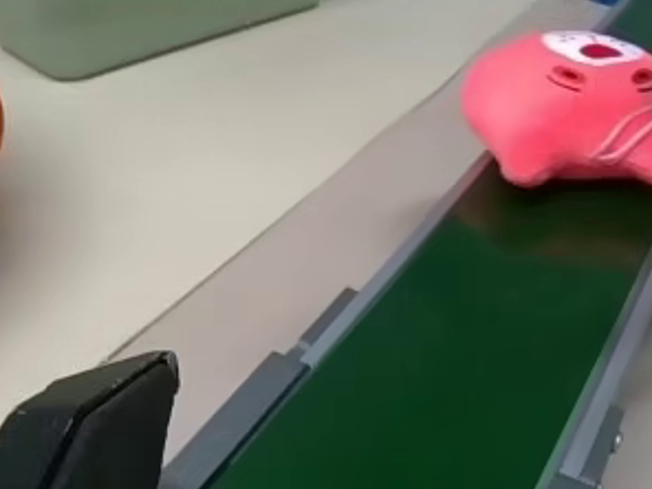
Operator: Please report the distance between the lens and the point at [124, 51]. Report lengths in inches. Answer in JSON.
Robot: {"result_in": 23.2}
Operator: Distance from the point at [498, 298] to the point at [124, 51] (inches)? Answer in JSON.
Robot: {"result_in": 14.9}
Operator: Depth estimate for the point at [558, 377], please. Report lengths in inches. Answer in JSON.
Robot: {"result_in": 10.3}
Operator: which is deeper the point at [459, 250] or the point at [144, 342]
Answer in JSON.
Robot: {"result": "point at [144, 342]"}
Operator: Guess how far the point at [479, 357] is from the lens. Report lengths in inches. Answer in JSON.
Robot: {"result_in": 10.6}
Operator: Work out how far the point at [498, 298] is from the camera's viewpoint. Report lengths in inches. Answer in JSON.
Robot: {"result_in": 11.5}
Operator: Distance of the point at [551, 479] from the lens (inches)? Answer in JSON.
Robot: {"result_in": 9.0}
